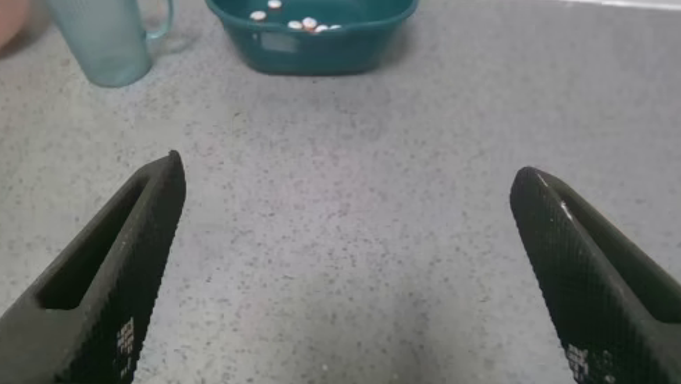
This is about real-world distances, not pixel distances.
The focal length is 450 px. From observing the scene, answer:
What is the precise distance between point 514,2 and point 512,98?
0.197 metres

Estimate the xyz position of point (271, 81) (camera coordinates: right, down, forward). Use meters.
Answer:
(-0.074, -0.117, 0.478)

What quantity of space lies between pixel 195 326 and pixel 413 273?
6.61 inches

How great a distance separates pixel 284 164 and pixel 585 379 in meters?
0.339

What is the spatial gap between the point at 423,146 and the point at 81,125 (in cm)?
33.1

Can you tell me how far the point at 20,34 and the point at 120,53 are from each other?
0.179 metres

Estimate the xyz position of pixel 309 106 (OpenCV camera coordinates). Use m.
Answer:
(-0.032, -0.086, 0.458)

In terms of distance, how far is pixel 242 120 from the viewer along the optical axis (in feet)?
1.444

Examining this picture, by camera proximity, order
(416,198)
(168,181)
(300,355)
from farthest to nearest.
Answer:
(416,198) > (300,355) > (168,181)

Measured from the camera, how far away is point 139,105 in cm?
44.2

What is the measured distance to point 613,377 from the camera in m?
0.084

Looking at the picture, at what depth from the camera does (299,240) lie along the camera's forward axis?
0.364 meters

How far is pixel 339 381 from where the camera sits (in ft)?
0.985

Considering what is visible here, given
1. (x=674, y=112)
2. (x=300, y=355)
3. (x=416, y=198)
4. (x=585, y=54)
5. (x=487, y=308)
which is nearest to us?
(x=300, y=355)

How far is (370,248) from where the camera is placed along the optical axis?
365mm

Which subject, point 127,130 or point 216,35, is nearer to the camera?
point 127,130

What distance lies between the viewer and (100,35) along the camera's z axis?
402 mm

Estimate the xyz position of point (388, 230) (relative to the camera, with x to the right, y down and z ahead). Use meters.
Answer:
(0.039, 0.032, 0.377)

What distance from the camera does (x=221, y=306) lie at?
0.324 metres

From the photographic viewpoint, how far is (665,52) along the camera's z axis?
0.558 metres

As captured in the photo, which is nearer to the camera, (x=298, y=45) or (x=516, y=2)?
(x=298, y=45)

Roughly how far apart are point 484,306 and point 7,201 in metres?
0.399

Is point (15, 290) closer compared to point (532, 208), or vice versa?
point (532, 208)
